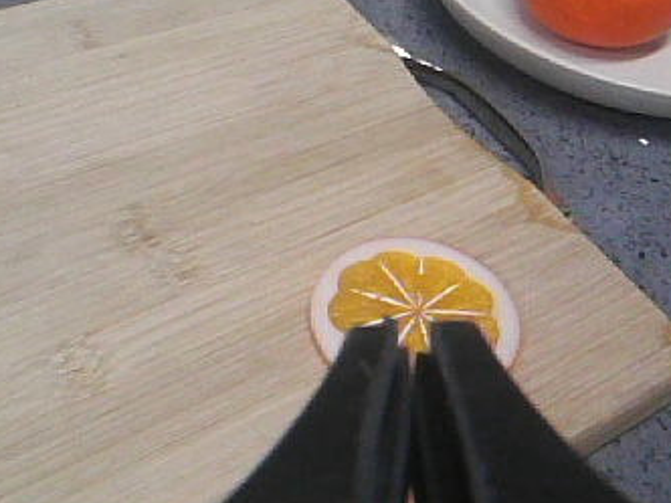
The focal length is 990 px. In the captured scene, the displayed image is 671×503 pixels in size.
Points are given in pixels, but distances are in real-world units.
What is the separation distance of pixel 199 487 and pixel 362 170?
0.385ft

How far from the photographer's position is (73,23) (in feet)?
1.182

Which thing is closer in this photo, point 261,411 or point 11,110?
point 261,411

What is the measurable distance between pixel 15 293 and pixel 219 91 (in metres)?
0.101

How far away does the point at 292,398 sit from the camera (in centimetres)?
26.1

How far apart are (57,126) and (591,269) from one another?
17.4cm

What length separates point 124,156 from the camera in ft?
1.039

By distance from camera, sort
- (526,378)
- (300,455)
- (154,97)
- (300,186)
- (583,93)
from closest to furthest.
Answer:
(300,455) < (526,378) < (300,186) < (154,97) < (583,93)

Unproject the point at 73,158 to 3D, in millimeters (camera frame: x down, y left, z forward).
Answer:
(-29, 81, 314)

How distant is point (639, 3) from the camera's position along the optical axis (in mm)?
366

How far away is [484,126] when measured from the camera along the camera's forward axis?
359mm

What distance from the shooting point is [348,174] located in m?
0.317

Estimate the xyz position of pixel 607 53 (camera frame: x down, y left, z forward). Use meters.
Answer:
(-0.082, -0.112, 0.398)

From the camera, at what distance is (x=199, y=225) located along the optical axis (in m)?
0.299

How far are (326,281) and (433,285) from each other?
0.100 feet

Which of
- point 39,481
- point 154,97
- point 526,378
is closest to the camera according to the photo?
point 39,481

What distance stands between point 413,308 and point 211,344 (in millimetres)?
55

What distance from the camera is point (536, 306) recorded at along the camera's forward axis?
285 mm

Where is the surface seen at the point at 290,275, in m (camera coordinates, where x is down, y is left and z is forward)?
(0.007, 0.013, 0.288)

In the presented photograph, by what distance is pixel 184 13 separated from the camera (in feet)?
1.209

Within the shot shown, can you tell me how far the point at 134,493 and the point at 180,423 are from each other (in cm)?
2.1

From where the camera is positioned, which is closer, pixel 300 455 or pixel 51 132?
pixel 300 455

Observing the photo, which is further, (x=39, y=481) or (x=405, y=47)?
(x=405, y=47)
